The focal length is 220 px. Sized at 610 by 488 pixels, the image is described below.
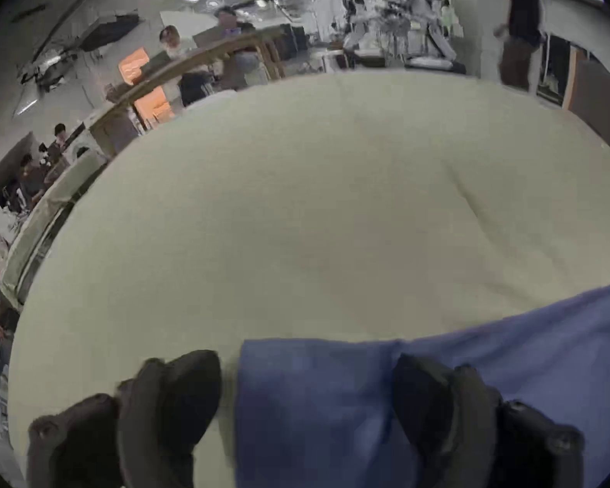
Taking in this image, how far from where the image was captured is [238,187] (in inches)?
8.38

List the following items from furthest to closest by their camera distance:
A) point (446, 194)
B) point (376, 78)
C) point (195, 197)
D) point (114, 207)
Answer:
point (376, 78) > point (114, 207) > point (195, 197) > point (446, 194)

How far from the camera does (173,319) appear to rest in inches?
5.16

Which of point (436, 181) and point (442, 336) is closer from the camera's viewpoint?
point (442, 336)

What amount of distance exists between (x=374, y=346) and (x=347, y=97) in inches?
16.27

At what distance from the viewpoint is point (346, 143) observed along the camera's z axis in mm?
228

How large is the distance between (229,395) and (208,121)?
1.788 ft

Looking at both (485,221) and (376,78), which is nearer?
(485,221)

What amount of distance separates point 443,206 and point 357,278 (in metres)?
0.094

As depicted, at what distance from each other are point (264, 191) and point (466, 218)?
172mm

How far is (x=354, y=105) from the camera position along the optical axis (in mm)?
313

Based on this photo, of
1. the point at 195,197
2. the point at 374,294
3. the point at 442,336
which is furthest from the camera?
the point at 195,197

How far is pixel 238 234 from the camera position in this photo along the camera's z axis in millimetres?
169

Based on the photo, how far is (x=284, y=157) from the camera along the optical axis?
232mm

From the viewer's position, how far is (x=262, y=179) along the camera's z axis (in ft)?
0.700

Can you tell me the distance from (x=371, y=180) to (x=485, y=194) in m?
0.105

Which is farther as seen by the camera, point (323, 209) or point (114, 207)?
point (114, 207)

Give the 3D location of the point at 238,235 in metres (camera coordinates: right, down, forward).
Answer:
(-0.053, -0.007, 0.168)

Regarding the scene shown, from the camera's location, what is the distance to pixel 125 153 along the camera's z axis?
0.589 m

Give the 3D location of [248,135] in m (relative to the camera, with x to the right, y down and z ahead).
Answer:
(-0.085, -0.167, 0.304)

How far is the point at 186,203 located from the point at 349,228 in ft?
0.594

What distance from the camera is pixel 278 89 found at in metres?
0.492

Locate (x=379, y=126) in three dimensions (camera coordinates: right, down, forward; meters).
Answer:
(0.095, -0.153, 0.248)
